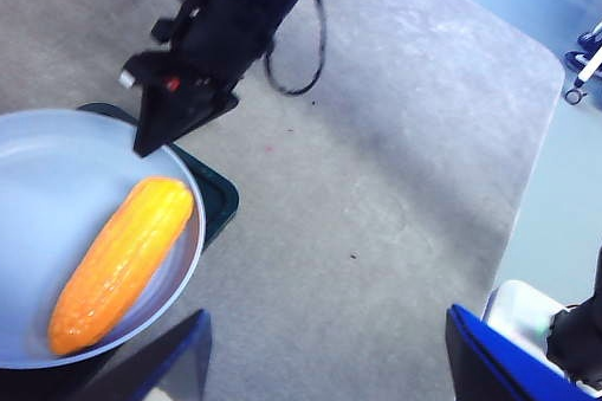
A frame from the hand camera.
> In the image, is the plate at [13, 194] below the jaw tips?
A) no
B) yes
A
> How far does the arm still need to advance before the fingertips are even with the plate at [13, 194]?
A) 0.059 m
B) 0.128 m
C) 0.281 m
C
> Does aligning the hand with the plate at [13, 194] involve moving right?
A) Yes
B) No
B
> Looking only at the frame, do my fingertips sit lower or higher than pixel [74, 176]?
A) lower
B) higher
A
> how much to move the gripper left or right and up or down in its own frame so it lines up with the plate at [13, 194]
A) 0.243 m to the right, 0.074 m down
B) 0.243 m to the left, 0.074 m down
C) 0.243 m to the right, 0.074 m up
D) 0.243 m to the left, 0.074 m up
B
